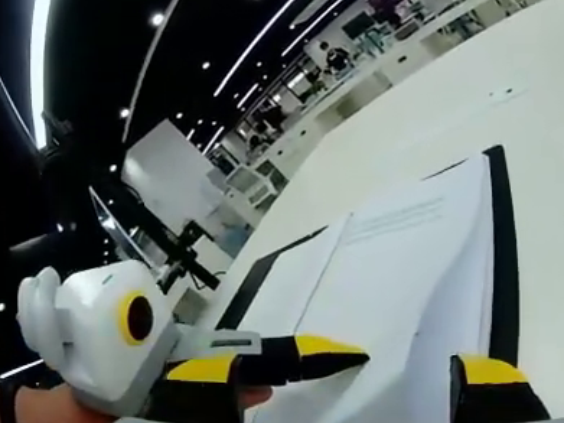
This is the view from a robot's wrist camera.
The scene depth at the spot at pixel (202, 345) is 7.2 in.
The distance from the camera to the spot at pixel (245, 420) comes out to 8.9 in.
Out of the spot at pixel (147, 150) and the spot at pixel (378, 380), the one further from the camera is the spot at pixel (147, 150).
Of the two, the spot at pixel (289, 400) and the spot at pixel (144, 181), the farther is the spot at pixel (144, 181).
